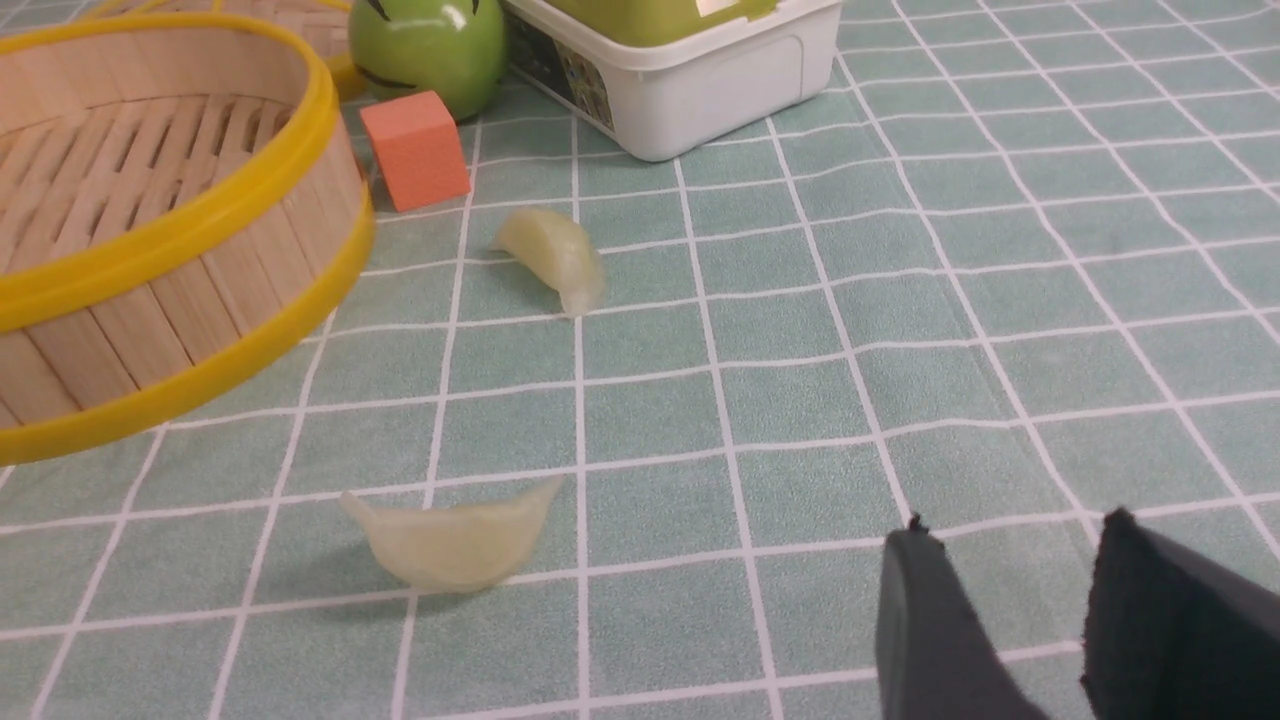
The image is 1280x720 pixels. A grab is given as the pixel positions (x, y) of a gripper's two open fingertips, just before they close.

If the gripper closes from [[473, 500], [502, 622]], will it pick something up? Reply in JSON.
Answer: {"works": true}

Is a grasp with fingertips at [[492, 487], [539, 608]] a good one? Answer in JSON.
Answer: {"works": true}

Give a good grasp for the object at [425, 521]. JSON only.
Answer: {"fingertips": [[326, 618], [621, 492]]}

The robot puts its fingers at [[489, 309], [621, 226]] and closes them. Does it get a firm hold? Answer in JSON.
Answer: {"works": true}

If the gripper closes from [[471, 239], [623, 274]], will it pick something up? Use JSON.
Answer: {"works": true}

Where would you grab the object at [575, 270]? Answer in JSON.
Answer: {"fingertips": [[501, 282], [595, 234]]}

